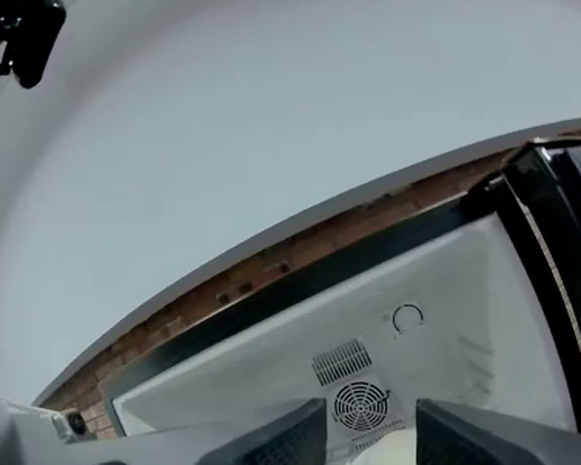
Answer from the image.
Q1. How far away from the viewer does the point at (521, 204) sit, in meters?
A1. About 0.096 m from the camera.

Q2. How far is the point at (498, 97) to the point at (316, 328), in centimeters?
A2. I get 73.6 cm.

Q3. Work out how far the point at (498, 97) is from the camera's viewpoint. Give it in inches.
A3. Estimated at 17.6 in.

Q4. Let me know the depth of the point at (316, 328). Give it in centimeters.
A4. I'd say 33.0 cm.

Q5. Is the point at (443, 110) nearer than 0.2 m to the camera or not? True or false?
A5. False.

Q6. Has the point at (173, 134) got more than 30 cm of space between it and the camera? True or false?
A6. True.

